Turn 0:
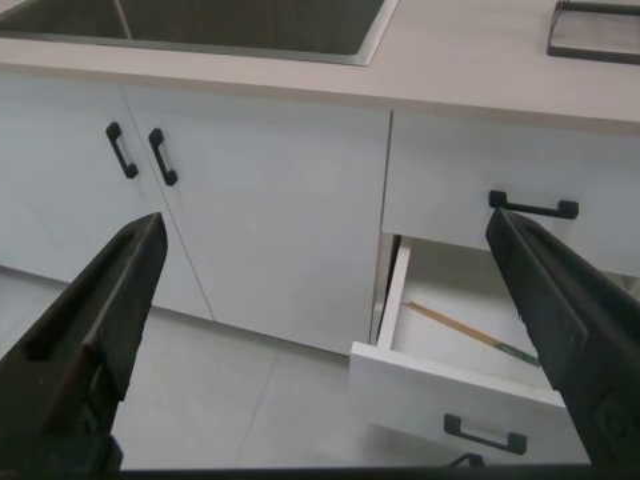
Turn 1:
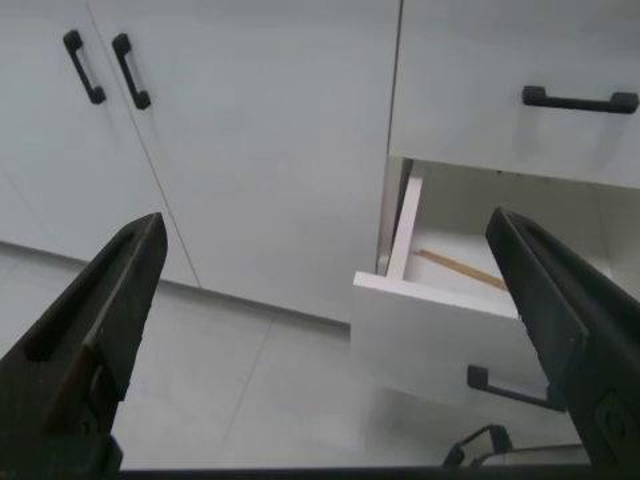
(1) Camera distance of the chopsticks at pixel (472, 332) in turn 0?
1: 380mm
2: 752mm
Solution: 2: 752mm
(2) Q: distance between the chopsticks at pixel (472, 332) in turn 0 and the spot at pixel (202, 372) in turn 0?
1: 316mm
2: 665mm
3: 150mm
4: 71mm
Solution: 2: 665mm
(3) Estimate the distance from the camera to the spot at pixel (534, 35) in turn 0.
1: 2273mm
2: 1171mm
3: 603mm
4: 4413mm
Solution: 3: 603mm
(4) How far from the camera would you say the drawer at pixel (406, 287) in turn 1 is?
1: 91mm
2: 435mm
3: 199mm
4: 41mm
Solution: 2: 435mm
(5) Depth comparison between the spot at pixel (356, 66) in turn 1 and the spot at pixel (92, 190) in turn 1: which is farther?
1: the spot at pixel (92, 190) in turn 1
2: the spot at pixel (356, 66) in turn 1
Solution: 1: the spot at pixel (92, 190) in turn 1
